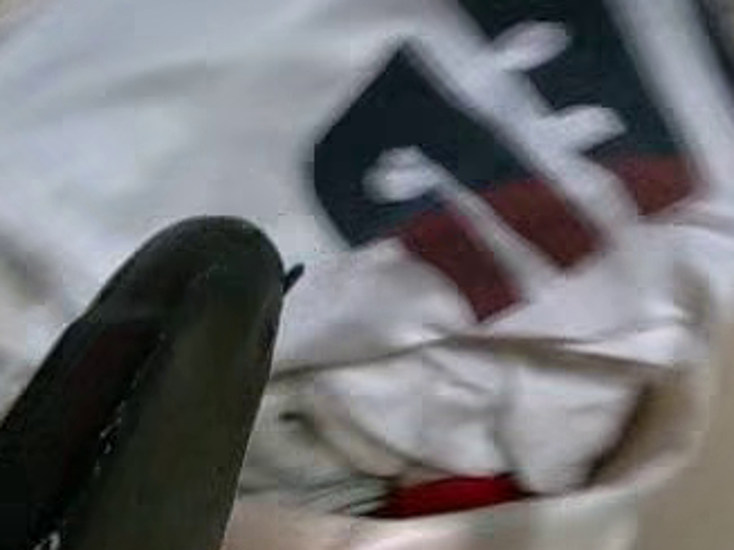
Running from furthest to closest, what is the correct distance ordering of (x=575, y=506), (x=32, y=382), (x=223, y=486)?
(x=575, y=506), (x=223, y=486), (x=32, y=382)

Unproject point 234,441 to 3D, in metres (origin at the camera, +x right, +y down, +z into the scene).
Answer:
(-0.013, 0.017, 0.099)

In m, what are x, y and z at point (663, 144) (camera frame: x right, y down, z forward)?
(0.080, -0.035, 0.237)

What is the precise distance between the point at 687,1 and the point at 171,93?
145 mm

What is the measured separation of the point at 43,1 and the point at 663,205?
0.174 m

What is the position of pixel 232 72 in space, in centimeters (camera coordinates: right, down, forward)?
(-3.7, -5.6, 25.5)

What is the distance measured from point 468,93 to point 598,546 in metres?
0.127

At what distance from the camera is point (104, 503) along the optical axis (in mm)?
67

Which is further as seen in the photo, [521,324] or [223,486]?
[521,324]

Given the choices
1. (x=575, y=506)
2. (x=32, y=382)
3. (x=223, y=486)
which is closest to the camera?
(x=32, y=382)

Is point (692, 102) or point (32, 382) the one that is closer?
point (32, 382)

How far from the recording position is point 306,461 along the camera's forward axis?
313mm

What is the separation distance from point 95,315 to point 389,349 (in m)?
0.192

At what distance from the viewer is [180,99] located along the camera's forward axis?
25.8cm

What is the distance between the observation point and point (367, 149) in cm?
25.1

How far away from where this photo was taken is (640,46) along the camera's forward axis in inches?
9.40

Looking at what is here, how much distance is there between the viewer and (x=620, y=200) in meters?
0.235

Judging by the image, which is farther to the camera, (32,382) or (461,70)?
(461,70)

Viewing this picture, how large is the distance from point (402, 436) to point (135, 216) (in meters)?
0.104

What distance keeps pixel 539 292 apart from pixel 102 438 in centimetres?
19.2

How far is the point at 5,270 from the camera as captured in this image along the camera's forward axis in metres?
0.303

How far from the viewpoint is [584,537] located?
23.7 centimetres

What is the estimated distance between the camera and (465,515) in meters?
0.223
